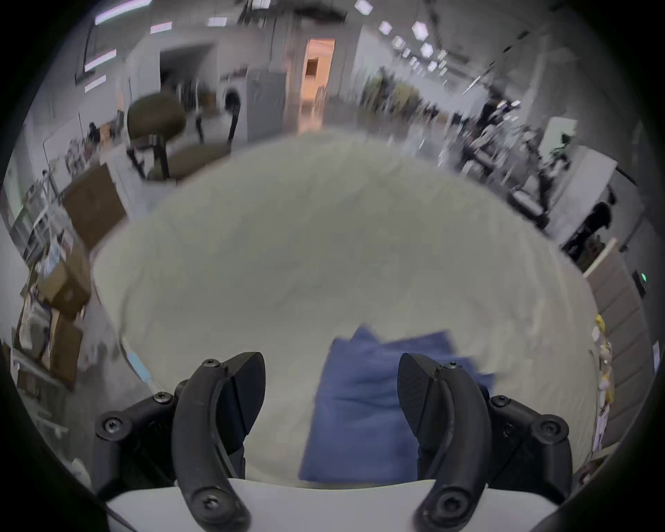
**Question:** In this image, is the spot at column 372, row 210 over 30 cm away from the camera? Format: JSON
**Answer:** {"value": true}

**Question:** How big is the depth gap between the spot at column 421, row 134 and the spot at column 260, row 165 (cm)? Format: JSON
**Answer:** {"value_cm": 294.6}

**Question:** Measure the spot at column 260, row 165 to the spot at column 250, row 228, straight line. Answer in cm. Format: JSON
**Answer:** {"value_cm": 27.7}

**Question:** Is it the case that the spot at column 198, row 361 lies farther from the camera than the spot at column 249, row 227? Format: JSON
**Answer:** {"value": false}

**Question:** what is distance of the spot at column 201, row 145 to the camera
Answer in cm. Format: JSON
**Answer:** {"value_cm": 88.2}

**Question:** Report the depth value at the spot at column 250, row 228. Answer in cm. Format: JSON
**Answer:** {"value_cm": 33.7}

